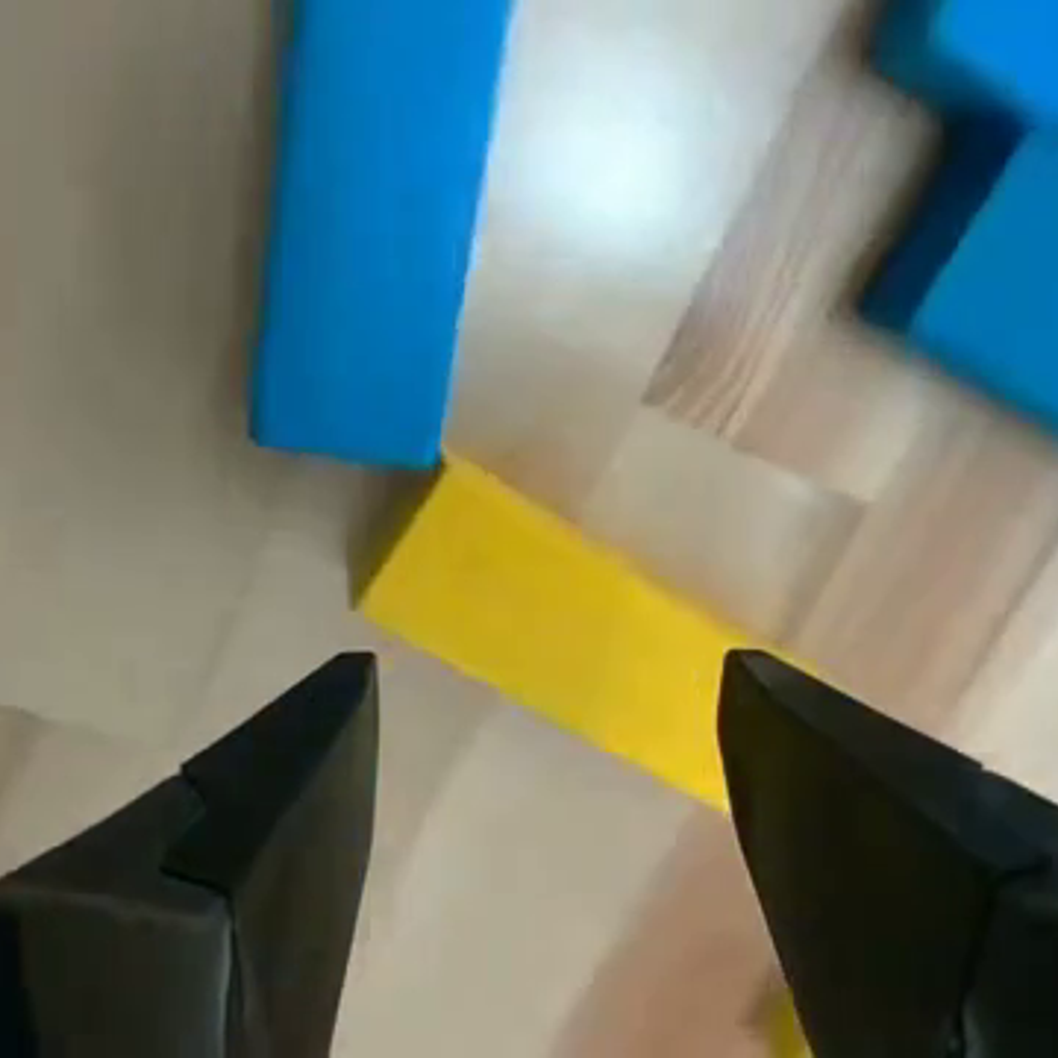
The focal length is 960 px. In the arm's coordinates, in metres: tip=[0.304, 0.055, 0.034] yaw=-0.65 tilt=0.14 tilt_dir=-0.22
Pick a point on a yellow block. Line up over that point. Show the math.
Yellow block: pixel (542, 627)
Spot straight below the gripper: (508, 610)
Gap right in the picture: about 0.005 m
Gap up in the picture: about -0.003 m
Picture right, in the arm's axes = (cos(yaw), sin(yaw)) = (cos(-0.65), sin(-0.65)) = (0.796, -0.605)
Picture up, in the arm's axes = (-sin(yaw), cos(yaw)) = (0.605, 0.796)
Move = gap right * picture right + gap up * picture up = 0.005 * (0.796, -0.605) + (-0.003) * (0.605, 0.796) = (0.002, -0.005) m
Goal = tip + move = (0.304, 0.055) + (0.002, -0.005) = (0.306, 0.050) m
Distance to move = sqrt(0.002^2 + (-0.005)^2) = 0.005 m
Already lined up (within 0.02 m)? 0.005 < 0.02, so yes
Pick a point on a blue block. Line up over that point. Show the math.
Blue block: pixel (374, 218)
Spot straight below the gripper: (508, 610)
Gap right in the picture: about -0.017 m
Gap up in the picture: about 0.052 m
Picture right, in the arm's axes = (cos(yaw), sin(yaw)) = (cos(-0.65), sin(-0.65)) = (0.796, -0.605)
Picture up, in the arm's axes = (-sin(yaw), cos(yaw)) = (0.605, 0.796)
Move = gap right * picture right + gap up * picture up = -0.017 * (0.796, -0.605) + 0.052 * (0.605, 0.796) = (0.018, 0.052) m
Goal = tip + move = (0.304, 0.055) + (0.018, 0.052) = (0.322, 0.107) m
Distance to move = sqrt(0.018^2 + 0.052^2) = 0.055 m
Already lined up (within 0.02 m)? 0.055 >= 0.02, so no
